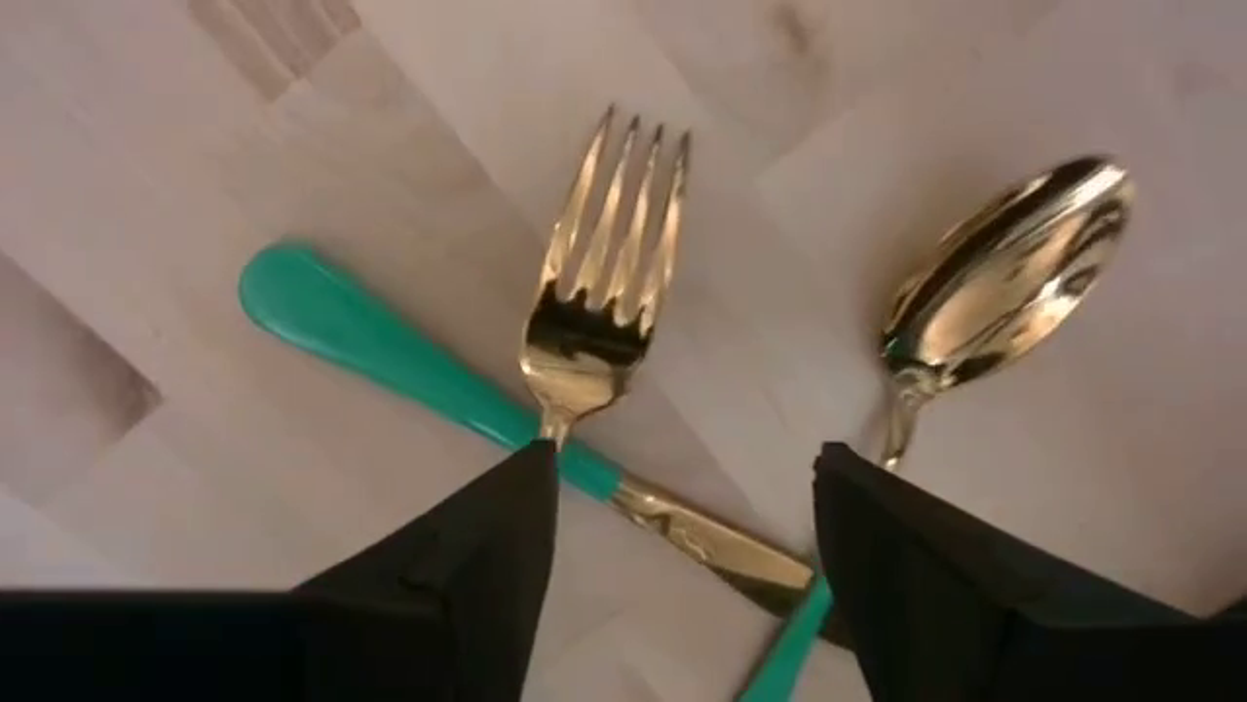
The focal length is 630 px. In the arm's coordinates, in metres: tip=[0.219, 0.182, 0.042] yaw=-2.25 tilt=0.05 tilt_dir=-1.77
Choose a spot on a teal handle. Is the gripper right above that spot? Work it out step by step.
Teal handle: at (308, 303)
Where the gripper would land: (664, 376)
Offset right in the image ~ -0.077 m
Offset up in the image ~ 0.020 m
Image right, in the arm's axes = (cos(yaw), sin(yaw)) = (cos(-2.25), sin(-2.25)) = (-0.628, -0.778)
Image up, in the arm's axes = (-sin(yaw), cos(yaw)) = (0.778, -0.628)
Move = offset right * image right + offset up * image up = -0.077 * (-0.628, -0.778) + 0.020 * (0.778, -0.628) = (0.064, 0.047) m
New position = tip + move = (0.219, 0.182) + (0.064, 0.047) = (0.283, 0.229) m
Length of the move = sqrt(0.064**2 + 0.047**2) = 0.079 m
Lined up (within 0.02 m)? 0.079 >= 0.02, so no
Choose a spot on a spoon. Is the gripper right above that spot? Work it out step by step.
Spoon: at (1006, 279)
Where the gripper would land: (664, 376)
Offset right in the image ~ 0.070 m
Offset up in the image ~ 0.025 m
Image right, in the arm's axes = (cos(yaw), sin(yaw)) = (cos(-2.25), sin(-2.25)) = (-0.628, -0.778)
Image up, in the arm's axes = (-sin(yaw), cos(yaw)) = (0.778, -0.628)
Move = offset right * image right + offset up * image up = 0.070 * (-0.628, -0.778) + 0.025 * (0.778, -0.628) = (-0.025, -0.070) m
New position = tip + move = (0.219, 0.182) + (-0.025, -0.070) = (0.194, 0.112) m
Length of the move = sqrt((-0.025)**2 + (-0.070)**2) = 0.074 m
Lined up (within 0.02 m)? 0.074 >= 0.02, so no
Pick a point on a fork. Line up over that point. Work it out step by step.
Fork: at (595, 311)
Where the gripper would land: (664, 376)
Offset right in the image ~ -0.016 m
Offset up in the image ~ 0.021 m
Image right, in the arm's axes = (cos(yaw), sin(yaw)) = (cos(-2.25), sin(-2.25)) = (-0.628, -0.778)
Image up, in the arm's axes = (-sin(yaw), cos(yaw)) = (0.778, -0.628)
Move = offset right * image right + offset up * image up = -0.016 * (-0.628, -0.778) + 0.021 * (0.778, -0.628) = (0.026, -0.001) m
New position = tip + move = (0.219, 0.182) + (0.026, -0.001) = (0.245, 0.181) m
Length of the move = sqrt(0.026**2 + (-0.001)**2) = 0.026 m
Lined up already (within 0.02 m)? 0.026 >= 0.02, so no
